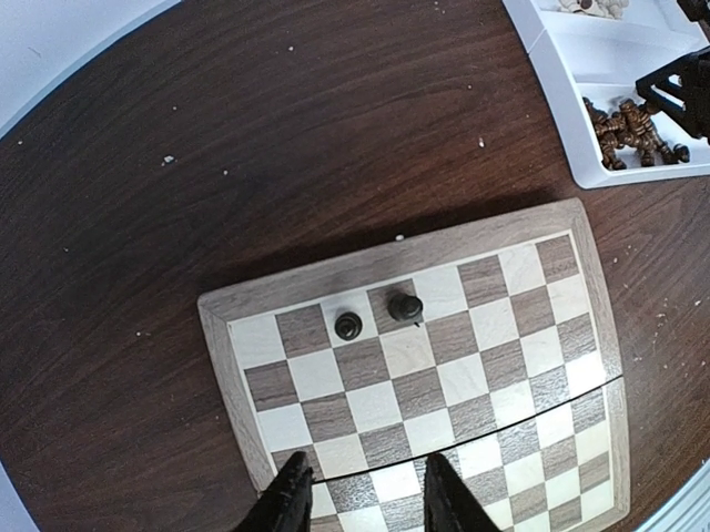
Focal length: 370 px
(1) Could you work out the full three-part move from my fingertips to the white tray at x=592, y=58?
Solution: right 8.7 inches; up 6.7 inches; forward 11.1 inches
